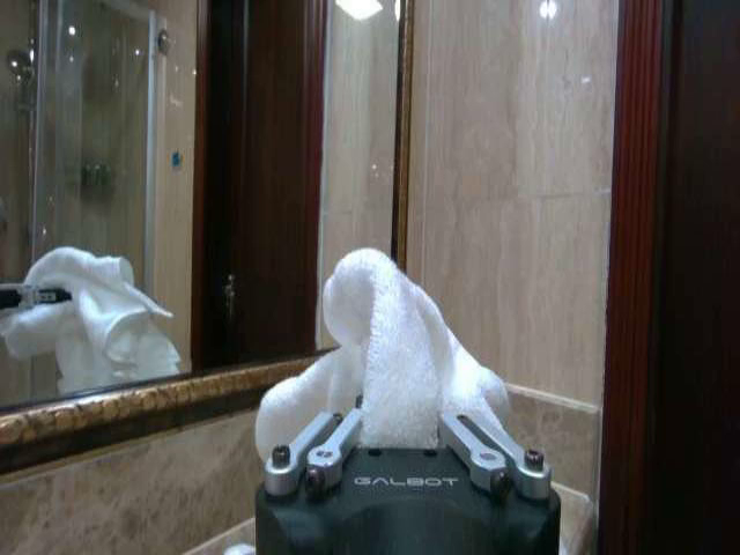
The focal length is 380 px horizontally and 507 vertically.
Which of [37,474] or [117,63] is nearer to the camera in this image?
[37,474]

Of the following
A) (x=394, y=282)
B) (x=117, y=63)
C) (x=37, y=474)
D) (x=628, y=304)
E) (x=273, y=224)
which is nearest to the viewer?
(x=394, y=282)

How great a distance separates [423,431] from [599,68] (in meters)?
0.70

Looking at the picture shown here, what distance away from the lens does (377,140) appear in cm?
97.0

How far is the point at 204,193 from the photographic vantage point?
4.821ft

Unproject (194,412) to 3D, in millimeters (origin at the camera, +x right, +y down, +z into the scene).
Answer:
(-227, 124, 474)

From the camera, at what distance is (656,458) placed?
61.7 cm

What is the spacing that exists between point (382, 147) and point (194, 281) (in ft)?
3.01

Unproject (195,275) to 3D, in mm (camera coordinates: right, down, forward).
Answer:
(-698, -15, 1468)

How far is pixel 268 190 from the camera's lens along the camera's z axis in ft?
4.58

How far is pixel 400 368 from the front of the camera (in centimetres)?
18.5

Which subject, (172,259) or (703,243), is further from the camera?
(172,259)

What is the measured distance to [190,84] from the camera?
61.78 inches

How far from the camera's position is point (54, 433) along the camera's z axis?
0.37 meters

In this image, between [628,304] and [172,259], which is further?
[172,259]

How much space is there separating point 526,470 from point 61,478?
454 mm

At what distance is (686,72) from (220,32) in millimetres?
1512

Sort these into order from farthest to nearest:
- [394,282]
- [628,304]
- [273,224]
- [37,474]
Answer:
[273,224] > [628,304] > [37,474] > [394,282]

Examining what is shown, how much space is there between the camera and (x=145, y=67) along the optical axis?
174.9 centimetres

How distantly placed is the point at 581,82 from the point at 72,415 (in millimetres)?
833

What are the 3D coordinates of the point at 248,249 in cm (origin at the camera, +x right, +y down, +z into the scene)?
(-49.8, -9.4, 147.9)

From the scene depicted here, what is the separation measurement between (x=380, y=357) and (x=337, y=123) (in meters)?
0.94

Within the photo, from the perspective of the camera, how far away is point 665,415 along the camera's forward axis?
0.67 meters
